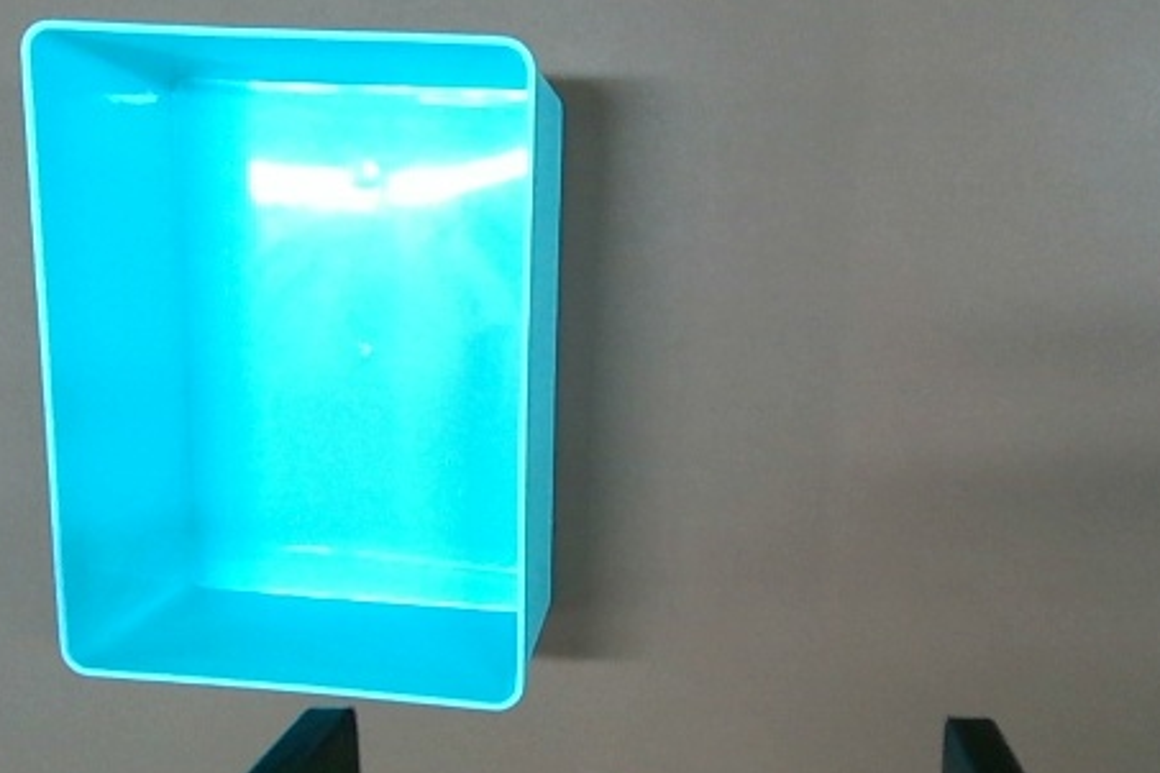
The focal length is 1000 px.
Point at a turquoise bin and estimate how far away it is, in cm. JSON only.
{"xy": [300, 226], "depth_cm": 56.1}
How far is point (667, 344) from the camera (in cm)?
56.0
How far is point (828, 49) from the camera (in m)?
0.533
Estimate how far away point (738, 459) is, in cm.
56.7
